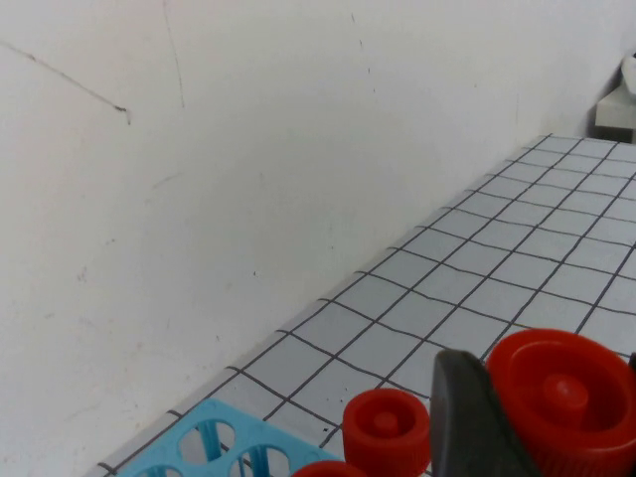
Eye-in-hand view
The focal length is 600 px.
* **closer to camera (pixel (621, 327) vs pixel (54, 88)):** Pixel (54, 88).
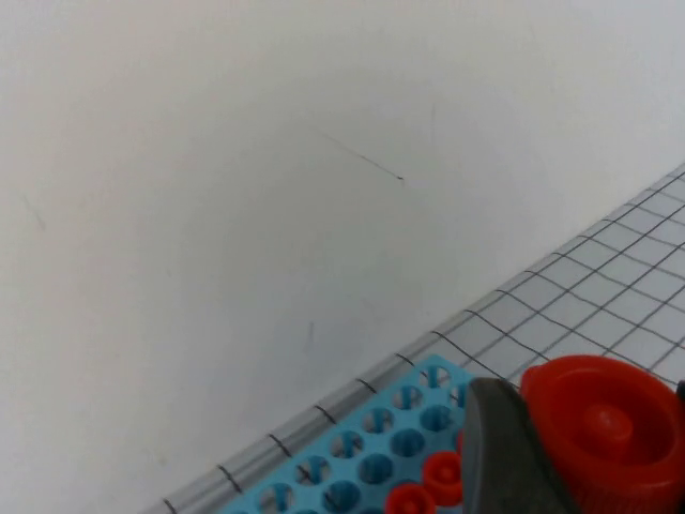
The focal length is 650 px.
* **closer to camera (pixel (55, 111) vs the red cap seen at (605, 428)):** The red cap seen at (605, 428).
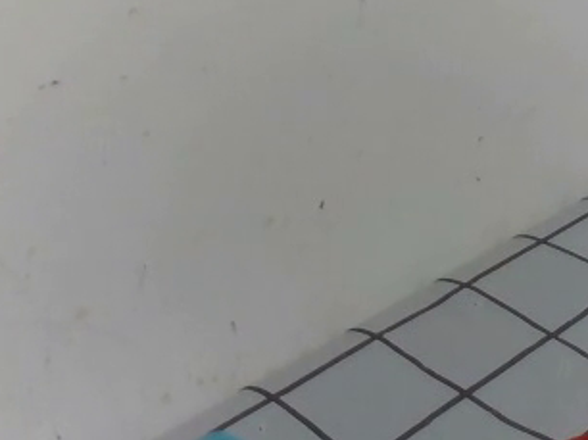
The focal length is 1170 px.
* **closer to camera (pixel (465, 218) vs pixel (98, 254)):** Pixel (98, 254).
